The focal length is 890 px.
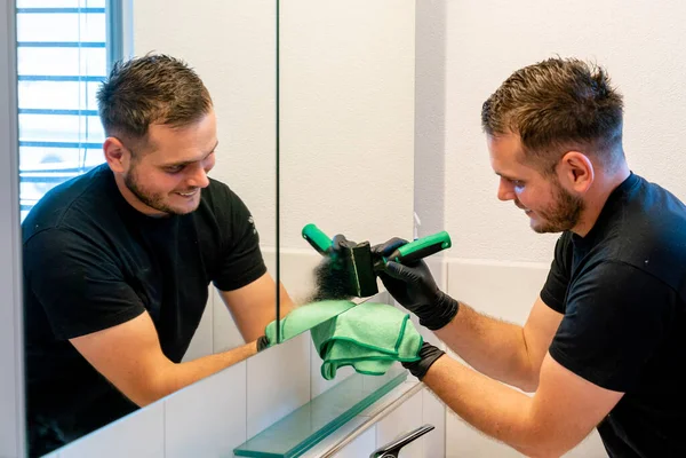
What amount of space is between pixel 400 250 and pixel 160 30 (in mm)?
721

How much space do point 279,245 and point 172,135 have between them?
13.8 inches

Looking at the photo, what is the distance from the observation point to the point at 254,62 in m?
1.25

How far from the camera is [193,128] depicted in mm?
1107

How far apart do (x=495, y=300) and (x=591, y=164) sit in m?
0.71

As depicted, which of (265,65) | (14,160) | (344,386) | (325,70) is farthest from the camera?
(344,386)

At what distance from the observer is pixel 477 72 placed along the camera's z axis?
2090 millimetres

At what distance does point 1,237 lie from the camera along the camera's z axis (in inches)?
33.4

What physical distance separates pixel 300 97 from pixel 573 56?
2.81ft

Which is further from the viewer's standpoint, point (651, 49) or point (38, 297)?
point (651, 49)

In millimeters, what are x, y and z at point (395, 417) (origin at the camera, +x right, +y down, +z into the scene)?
(111, 400, 1884)

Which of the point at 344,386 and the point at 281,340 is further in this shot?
the point at 344,386

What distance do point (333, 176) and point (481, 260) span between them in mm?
675

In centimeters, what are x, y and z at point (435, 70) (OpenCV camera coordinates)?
(22, -38, 212)

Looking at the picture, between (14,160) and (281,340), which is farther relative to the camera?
(281,340)

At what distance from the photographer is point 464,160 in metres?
2.12

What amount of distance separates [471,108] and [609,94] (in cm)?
64

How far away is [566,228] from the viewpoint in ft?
4.98

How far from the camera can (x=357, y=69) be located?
5.52ft

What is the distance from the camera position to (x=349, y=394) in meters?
1.77

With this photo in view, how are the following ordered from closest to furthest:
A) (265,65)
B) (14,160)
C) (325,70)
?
(14,160) < (265,65) < (325,70)

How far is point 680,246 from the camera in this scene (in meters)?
1.37

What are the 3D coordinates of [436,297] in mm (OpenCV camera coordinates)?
(177, 129, 1682)
